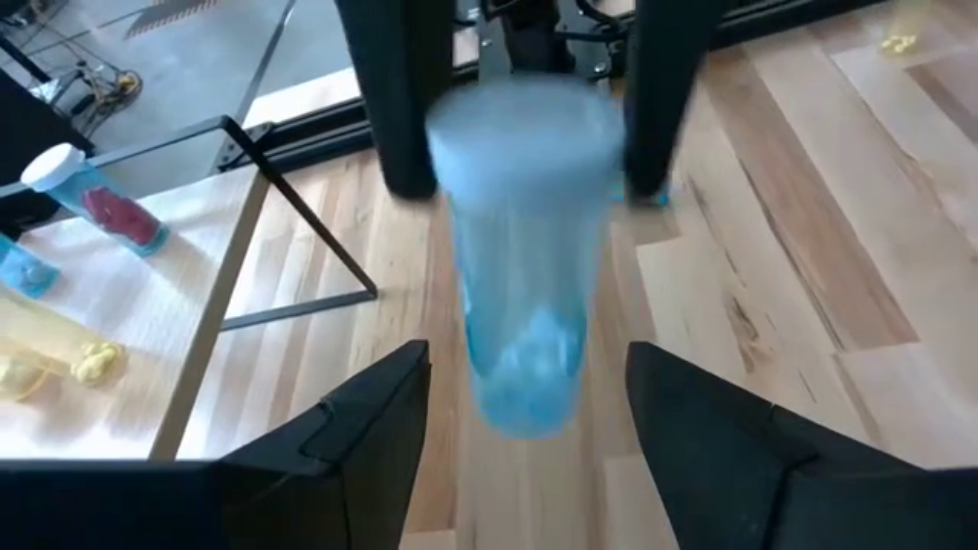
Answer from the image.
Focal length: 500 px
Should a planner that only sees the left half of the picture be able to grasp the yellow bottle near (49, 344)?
yes
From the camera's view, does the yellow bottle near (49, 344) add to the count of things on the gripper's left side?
yes
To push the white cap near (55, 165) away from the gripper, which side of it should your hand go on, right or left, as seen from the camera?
right
